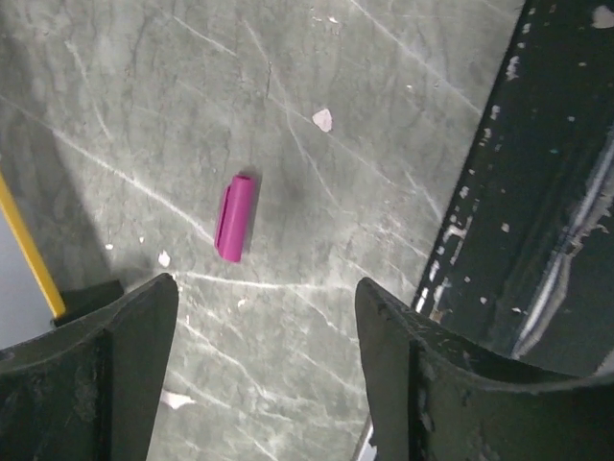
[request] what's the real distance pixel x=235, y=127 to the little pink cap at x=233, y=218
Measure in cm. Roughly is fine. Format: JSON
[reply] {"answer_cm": 4}
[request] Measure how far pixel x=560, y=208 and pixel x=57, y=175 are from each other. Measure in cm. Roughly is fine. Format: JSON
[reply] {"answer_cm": 25}
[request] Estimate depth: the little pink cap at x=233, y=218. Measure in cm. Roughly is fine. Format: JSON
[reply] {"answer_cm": 20}
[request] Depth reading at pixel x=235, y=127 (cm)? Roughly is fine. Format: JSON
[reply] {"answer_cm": 19}
